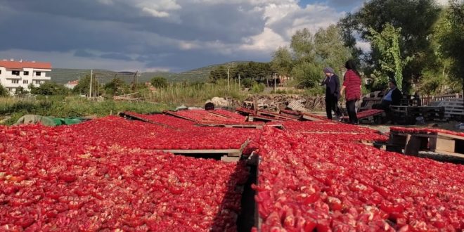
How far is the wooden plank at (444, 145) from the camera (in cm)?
697.3
